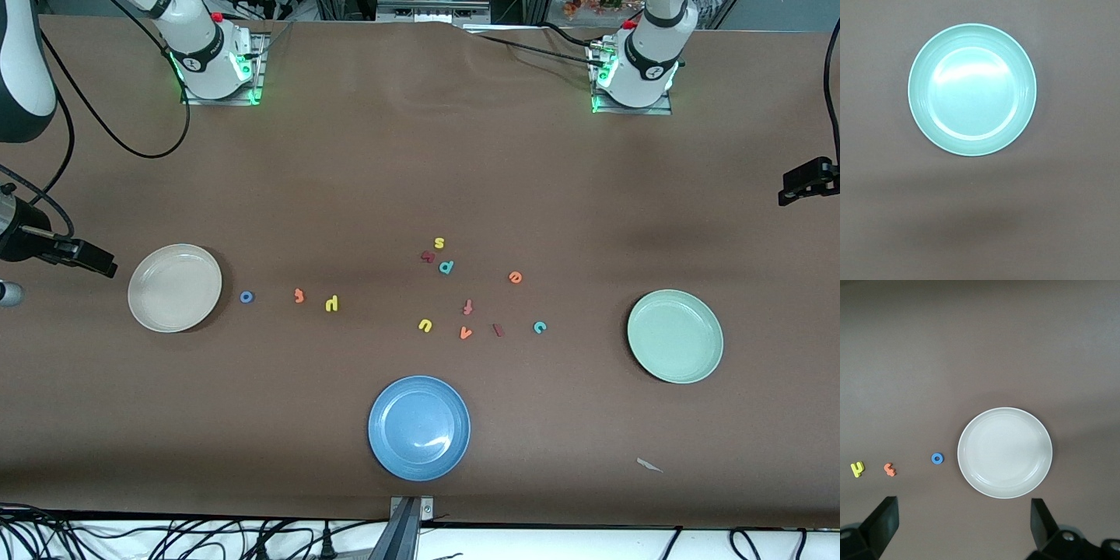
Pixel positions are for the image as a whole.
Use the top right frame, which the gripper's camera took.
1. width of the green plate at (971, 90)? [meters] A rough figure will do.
About 0.20 meters
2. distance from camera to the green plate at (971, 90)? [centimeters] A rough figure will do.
About 52 centimeters
